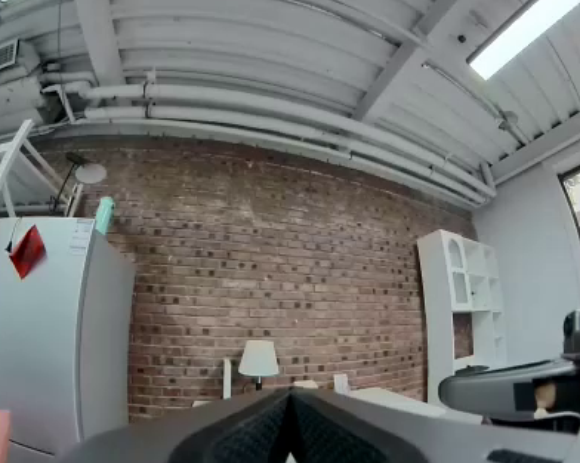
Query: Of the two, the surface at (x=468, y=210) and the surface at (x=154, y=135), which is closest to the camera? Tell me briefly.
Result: Closer: the surface at (x=154, y=135)
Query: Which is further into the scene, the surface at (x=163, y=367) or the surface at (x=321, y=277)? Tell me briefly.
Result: the surface at (x=321, y=277)
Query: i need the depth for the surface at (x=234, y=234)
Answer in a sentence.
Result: I'd say 1.31m.
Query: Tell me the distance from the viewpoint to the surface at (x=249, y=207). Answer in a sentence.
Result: I'd say 1.40m.
